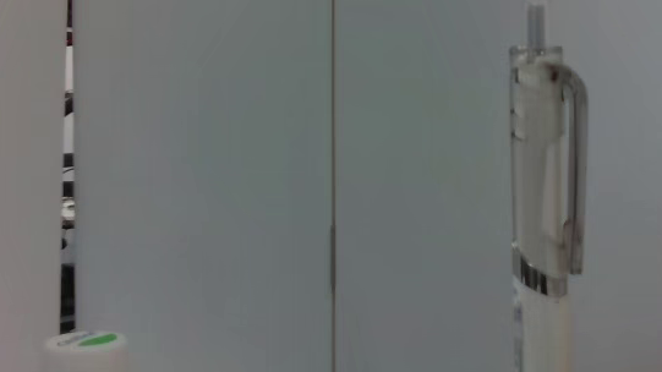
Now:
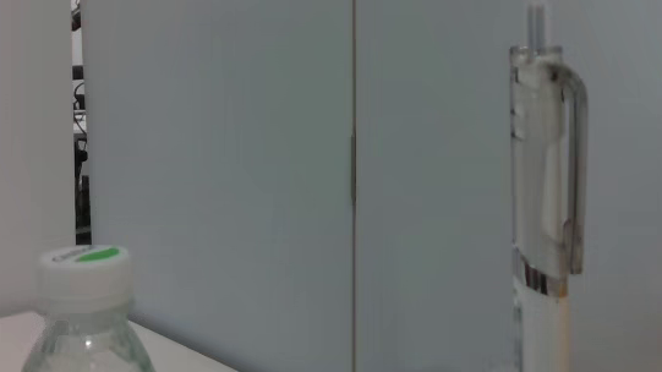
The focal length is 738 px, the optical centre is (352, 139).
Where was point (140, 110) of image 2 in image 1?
[127, 198]
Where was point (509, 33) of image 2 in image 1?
[474, 131]
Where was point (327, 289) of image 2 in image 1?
out of view
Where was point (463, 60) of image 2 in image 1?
[433, 154]
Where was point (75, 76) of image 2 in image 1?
[65, 163]
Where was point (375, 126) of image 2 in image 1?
[353, 214]
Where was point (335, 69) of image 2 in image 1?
[316, 160]
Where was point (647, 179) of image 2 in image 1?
[601, 265]
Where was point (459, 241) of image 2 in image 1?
[433, 325]
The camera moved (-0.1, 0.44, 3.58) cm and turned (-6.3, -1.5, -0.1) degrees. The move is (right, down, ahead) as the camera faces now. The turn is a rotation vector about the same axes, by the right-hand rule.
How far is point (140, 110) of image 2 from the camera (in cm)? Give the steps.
Same point in image 1: (127, 198)
Lens distortion: small
Without the rotation = (127, 198) rotated by (6.3, 1.5, 0.1) degrees = (149, 116)
Disparity in x = 149 - 140 = 9 px, too small to triangulate
Estimated depth ≈ 72.9 cm
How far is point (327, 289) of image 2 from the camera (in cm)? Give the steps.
Same point in image 1: out of view, so can't triangulate
Estimated depth ≈ 54.7 cm
